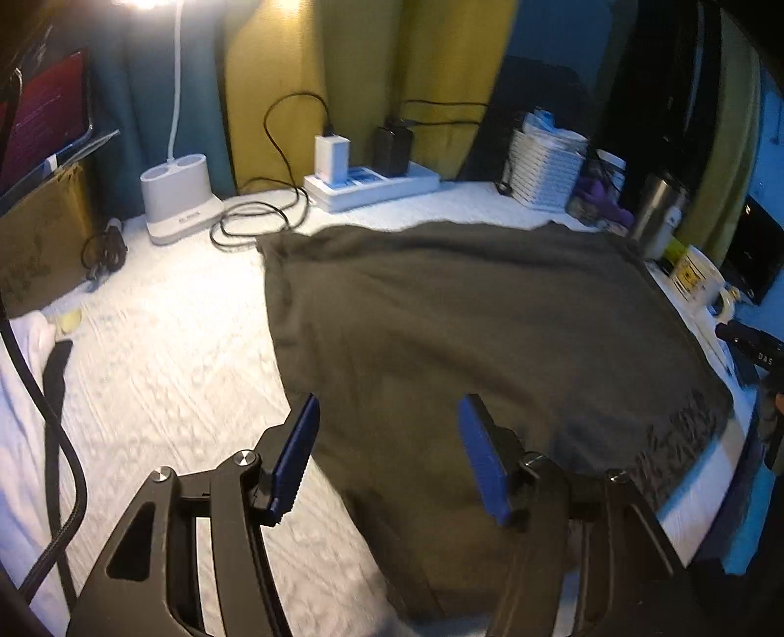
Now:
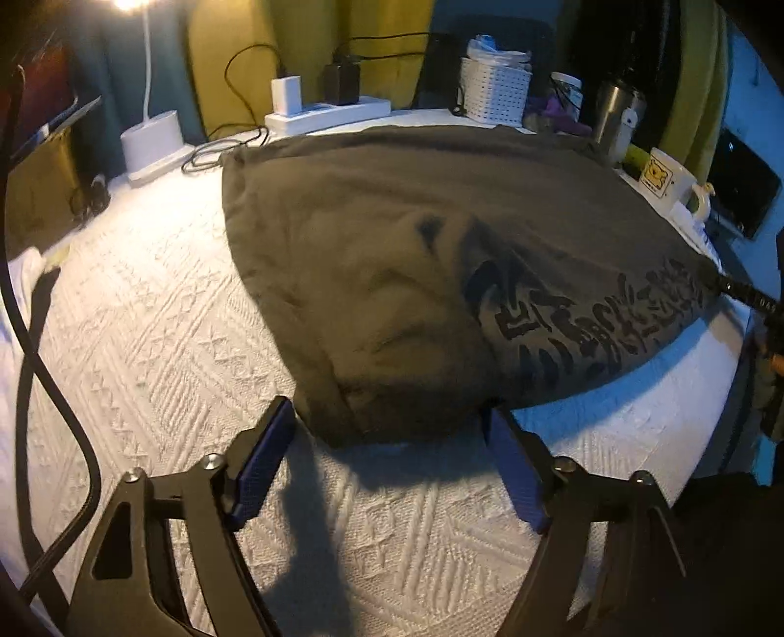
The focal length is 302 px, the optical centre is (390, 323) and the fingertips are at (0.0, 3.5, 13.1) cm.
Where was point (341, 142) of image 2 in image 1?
[391, 244]
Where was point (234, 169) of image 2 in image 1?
[278, 270]
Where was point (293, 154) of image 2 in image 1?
[340, 254]
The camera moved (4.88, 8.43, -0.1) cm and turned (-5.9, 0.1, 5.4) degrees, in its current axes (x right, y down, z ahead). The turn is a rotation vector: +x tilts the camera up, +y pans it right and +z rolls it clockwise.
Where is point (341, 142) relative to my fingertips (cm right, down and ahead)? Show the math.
Same point in image 1: (391, 244)
Lens distortion: too large to triangulate
Depth by eye ≈ 26.3 cm
Right of the camera ≈ -5.0 cm
Down from the camera ≈ -18.3 cm
From the fingertips = (right, down, depth) - fingertips = (-5.0, -18.3, 26.3) - (0.0, 3.5, 13.1) = (-5.0, -21.8, 13.2) cm
Between the fingers? no
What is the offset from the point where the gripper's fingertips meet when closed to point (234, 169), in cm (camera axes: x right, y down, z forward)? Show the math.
Same point in image 1: (278, 270)
Lens distortion: too large to triangulate
Depth by eye ≈ 23.0 cm
Right of the camera ≈ -14.7 cm
Down from the camera ≈ -14.5 cm
From the fingertips = (right, down, depth) - fingertips = (-14.7, -14.5, 23.0) - (0.0, 3.5, 13.1) = (-14.7, -18.0, 9.9) cm
Between the fingers? no
